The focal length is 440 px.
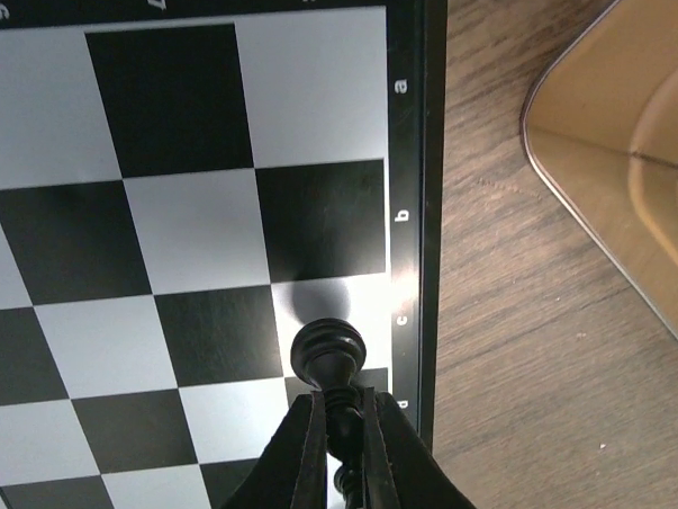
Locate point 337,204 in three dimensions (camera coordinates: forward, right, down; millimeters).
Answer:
(112, 0, -13)

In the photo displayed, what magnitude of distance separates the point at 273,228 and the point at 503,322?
8.8 cm

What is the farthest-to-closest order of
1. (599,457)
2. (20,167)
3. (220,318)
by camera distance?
1. (599,457)
2. (220,318)
3. (20,167)

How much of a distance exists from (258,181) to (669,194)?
3.32 inches

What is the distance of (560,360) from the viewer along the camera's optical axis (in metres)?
0.160

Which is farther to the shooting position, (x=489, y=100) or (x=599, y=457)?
(x=599, y=457)

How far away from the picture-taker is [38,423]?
132 millimetres

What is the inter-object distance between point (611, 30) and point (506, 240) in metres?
0.061

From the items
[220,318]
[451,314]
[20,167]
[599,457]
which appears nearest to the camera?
[20,167]

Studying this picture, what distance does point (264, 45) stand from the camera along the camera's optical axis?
0.315 ft

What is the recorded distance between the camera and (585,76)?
0.100 meters

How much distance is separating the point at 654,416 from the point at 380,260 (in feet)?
0.475

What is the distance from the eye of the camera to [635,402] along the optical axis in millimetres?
171

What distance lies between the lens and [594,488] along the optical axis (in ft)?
0.624

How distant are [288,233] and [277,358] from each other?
39 millimetres

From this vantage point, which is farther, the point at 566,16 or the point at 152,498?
the point at 152,498

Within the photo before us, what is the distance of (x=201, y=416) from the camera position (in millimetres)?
136

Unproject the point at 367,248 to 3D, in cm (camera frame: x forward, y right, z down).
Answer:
(11.8, 0.7, -0.2)

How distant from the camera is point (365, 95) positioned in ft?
0.334

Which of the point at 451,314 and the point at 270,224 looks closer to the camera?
the point at 270,224

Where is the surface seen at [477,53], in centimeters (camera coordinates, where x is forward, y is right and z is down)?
(11.5, 3.6, -5.3)

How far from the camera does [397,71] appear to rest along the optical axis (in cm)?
10.0
